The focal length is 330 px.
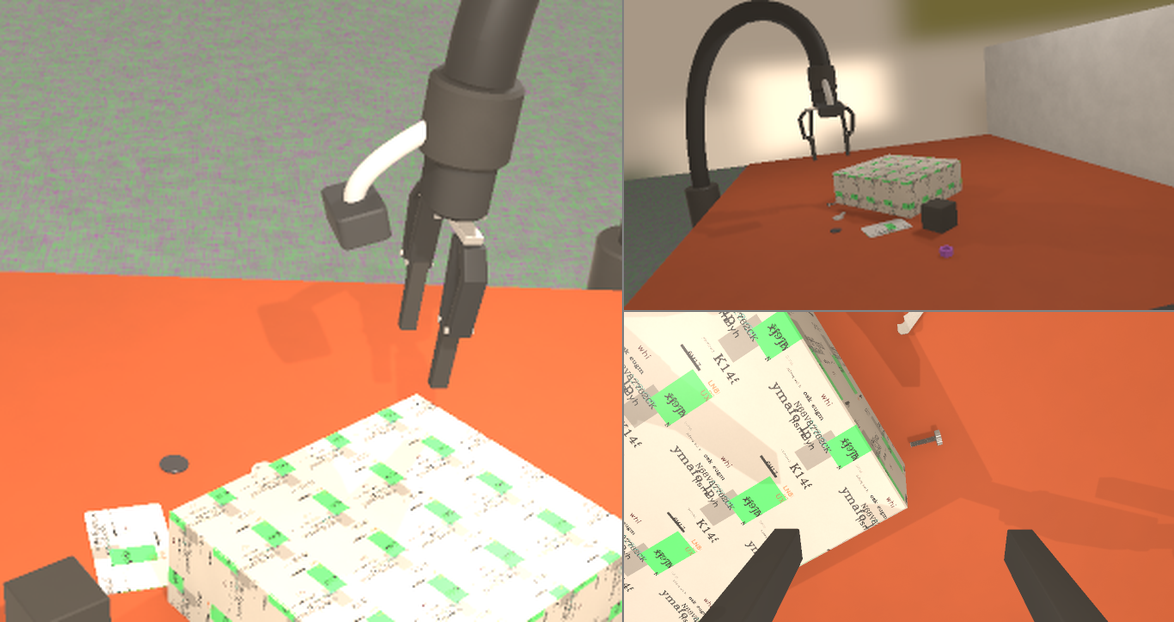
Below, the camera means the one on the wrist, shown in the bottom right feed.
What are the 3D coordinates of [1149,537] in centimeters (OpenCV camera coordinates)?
(17.5, 4.9, 23.1)

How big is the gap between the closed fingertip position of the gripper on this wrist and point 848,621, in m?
0.170

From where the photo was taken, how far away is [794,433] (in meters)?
0.135

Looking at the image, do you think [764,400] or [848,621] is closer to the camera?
[764,400]

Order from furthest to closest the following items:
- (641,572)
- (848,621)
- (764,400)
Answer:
(848,621) > (641,572) > (764,400)

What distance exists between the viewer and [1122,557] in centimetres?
23.5

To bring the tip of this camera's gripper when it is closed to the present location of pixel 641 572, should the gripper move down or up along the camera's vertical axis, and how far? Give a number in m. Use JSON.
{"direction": "down", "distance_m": 0.023}

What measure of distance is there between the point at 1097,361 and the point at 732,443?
20.6 centimetres

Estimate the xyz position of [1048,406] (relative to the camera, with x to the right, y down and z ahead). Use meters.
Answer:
(0.093, -0.038, 0.206)

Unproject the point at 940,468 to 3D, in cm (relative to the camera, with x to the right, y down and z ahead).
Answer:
(2.7, 0.1, 21.7)

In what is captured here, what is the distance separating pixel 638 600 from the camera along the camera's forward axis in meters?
0.156

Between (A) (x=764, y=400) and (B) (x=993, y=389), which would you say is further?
(B) (x=993, y=389)

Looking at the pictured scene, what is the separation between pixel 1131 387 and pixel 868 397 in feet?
0.533

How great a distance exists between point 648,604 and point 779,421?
0.366 ft

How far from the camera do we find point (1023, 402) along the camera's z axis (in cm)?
20.6

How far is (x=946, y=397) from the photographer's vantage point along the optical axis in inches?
8.07

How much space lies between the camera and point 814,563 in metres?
0.236

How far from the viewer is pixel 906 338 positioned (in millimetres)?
196

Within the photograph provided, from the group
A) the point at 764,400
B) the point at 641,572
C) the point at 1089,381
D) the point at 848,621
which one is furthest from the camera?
the point at 848,621

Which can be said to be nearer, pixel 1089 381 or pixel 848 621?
pixel 1089 381

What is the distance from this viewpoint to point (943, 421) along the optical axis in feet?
0.685

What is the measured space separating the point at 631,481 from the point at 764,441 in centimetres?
6.1

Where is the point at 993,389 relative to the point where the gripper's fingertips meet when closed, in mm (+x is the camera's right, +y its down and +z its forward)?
(57, -74, 93)

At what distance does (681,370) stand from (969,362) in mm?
148

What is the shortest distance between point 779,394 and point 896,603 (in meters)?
0.179

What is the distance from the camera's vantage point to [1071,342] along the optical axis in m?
0.196

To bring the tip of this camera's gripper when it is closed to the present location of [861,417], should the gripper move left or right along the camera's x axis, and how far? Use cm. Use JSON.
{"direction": "left", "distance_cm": 1.9}
